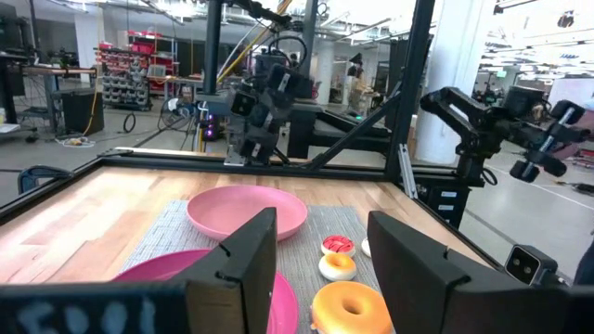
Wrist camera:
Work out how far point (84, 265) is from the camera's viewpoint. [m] About 0.350 m from the camera.
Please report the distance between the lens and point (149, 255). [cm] Roughly 37.8 cm.
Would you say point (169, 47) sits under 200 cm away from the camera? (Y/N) N
